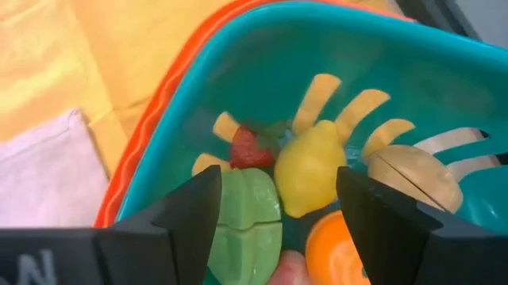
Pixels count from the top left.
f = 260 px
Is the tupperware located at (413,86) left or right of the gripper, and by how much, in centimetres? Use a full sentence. The lateral offset of the tupperware located at (413,86) from the gripper fingertips is 6.5 cm right.
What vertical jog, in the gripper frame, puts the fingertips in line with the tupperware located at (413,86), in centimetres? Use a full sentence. The up/down move of the end effector in its own frame that lines it up with the tupperware located at (413,86) is 3.7 cm up.
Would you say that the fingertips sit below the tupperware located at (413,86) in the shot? Yes.
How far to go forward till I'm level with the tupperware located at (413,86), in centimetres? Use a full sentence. Depth-wise, along the approach, the tupperware located at (413,86) lies in front of the fingers by 2.6 cm.
